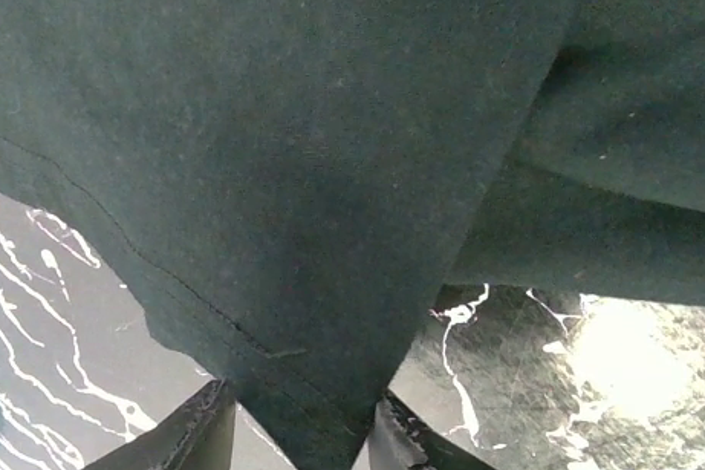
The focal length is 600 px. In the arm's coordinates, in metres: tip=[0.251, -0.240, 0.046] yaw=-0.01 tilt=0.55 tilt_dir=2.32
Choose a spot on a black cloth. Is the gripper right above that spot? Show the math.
Black cloth: at (276, 133)
Where the gripper would land: (298, 401)
Offset right in the image ≈ -0.010 m
Offset up in the image ≈ 0.063 m
Image right, in the arm's axes = (cos(yaw), sin(yaw)) = (cos(-0.01), sin(-0.01)) = (1.000, -0.010)
Image up, in the arm's axes = (-sin(yaw), cos(yaw)) = (0.010, 1.000)
Move = offset right × image right + offset up × image up = -0.010 × (1.000, -0.010) + 0.063 × (0.010, 1.000) = (-0.009, 0.063) m
New position = tip + move = (0.251, -0.240) + (-0.009, 0.063) = (0.242, -0.177) m
Length of the move = √((-0.009)² + 0.063²) = 0.064 m
Lined up (within 0.02 m)? 0.064 ≥ 0.02, so no
